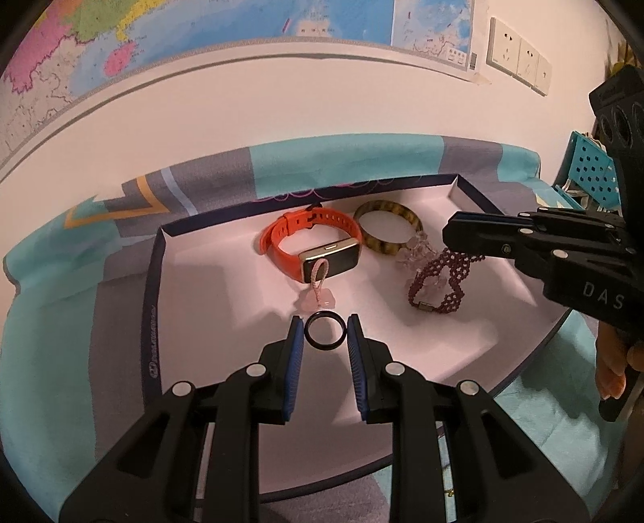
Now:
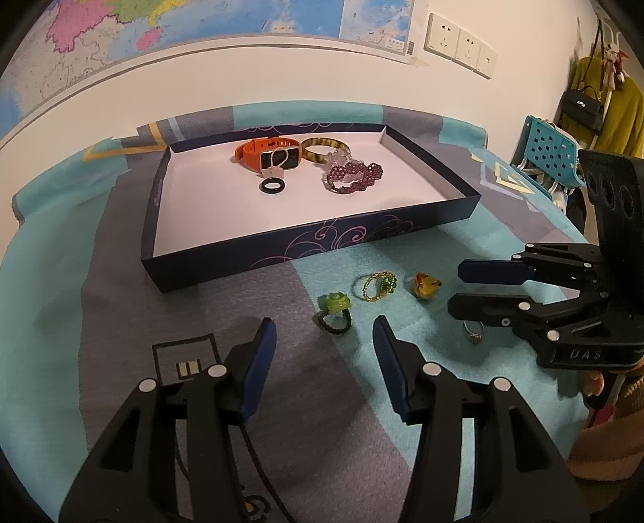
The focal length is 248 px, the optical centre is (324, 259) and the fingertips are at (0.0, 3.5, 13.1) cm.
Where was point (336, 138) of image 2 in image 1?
[401, 201]
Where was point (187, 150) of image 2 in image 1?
[189, 231]
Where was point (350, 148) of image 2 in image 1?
[417, 213]
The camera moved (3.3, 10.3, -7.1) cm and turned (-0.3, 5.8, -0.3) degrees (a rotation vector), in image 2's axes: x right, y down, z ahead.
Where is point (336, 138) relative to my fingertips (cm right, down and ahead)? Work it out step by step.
Match in image 1: (401, 201)
Lens distortion: too large to triangulate
Depth by eye ≈ 30.7 cm
Right of the camera ≈ 1.7 cm
Down from the camera ≈ -16.4 cm
From the fingertips = (right, down, depth) - fingertips = (1.7, -16.4, 30.7) - (0.0, 3.5, 13.1) = (1.7, -19.9, 17.6) cm
Is that point where the fingertips would close? no
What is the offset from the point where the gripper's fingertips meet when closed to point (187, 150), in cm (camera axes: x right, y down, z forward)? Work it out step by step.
Match in image 1: (189, 231)
Lens distortion: too large to triangulate
Depth by eye ≈ 23.5 cm
Right of the camera ≈ -15.8 cm
Down from the camera ≈ -12.7 cm
From the fingertips = (right, down, depth) - fingertips = (-15.8, -12.7, 23.5) - (0.0, 3.5, 13.1) = (-15.8, -16.2, 10.4) cm
Is that point where the fingertips would close? no
